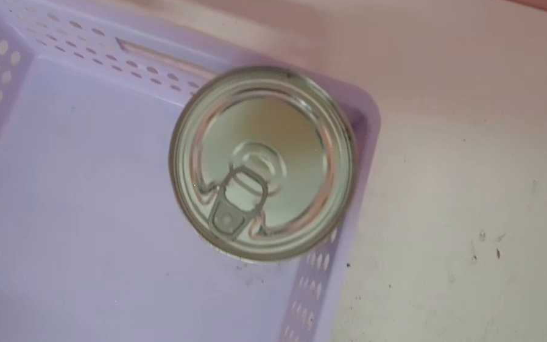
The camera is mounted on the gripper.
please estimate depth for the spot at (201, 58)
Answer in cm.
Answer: 22.2cm.
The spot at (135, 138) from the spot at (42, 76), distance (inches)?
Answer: 3.4in.
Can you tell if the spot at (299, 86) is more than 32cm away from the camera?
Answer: No.
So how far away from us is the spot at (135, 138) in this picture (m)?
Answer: 0.294m.
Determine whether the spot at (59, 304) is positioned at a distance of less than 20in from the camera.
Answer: Yes.
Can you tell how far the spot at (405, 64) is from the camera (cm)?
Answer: 33.1cm.
